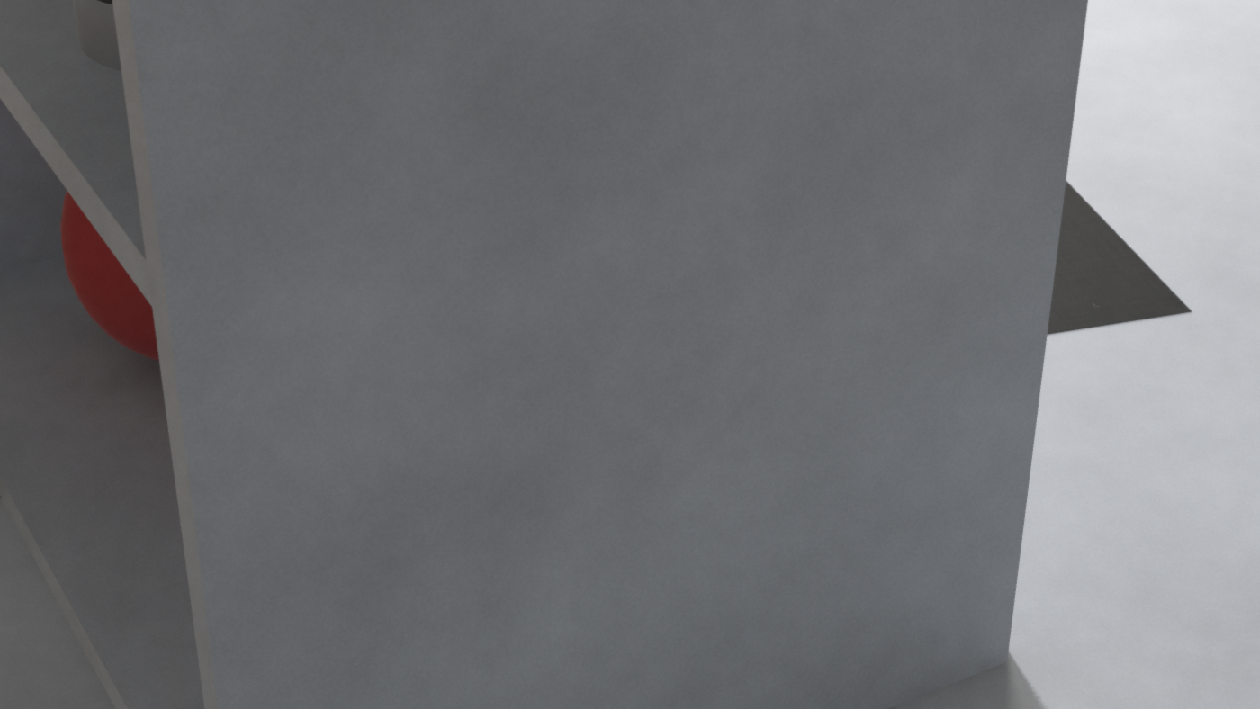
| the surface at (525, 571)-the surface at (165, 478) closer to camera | The surface at (525, 571). |
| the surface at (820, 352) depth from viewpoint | 18.9 in. |
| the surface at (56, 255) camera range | 28.2 in. |
